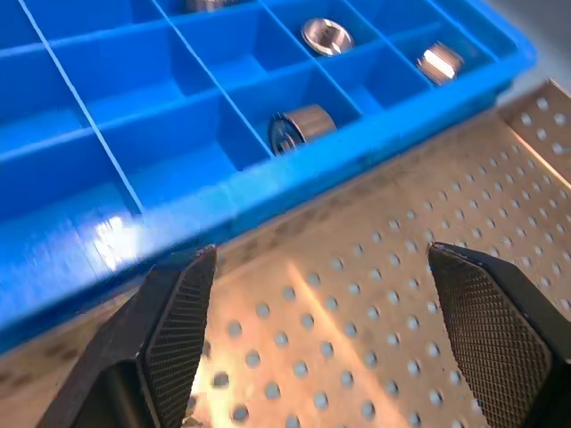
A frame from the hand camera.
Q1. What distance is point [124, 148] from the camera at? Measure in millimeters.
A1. around 176 mm

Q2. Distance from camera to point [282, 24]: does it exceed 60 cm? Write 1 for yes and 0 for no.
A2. 0

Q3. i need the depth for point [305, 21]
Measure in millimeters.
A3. around 259 mm

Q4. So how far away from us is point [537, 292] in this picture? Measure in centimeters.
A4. around 7.0 cm

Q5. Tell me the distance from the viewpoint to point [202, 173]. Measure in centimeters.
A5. around 20.5 cm

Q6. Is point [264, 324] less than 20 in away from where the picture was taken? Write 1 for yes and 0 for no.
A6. 1

